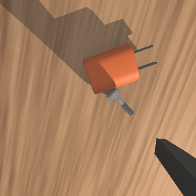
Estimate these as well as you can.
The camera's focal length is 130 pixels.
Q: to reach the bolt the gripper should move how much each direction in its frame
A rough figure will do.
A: 0.03 m right, 0.03 m up and 0.02 m forward in the hand's frame.
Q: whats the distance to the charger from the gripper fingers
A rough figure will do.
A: About 0.06 m straight-line.
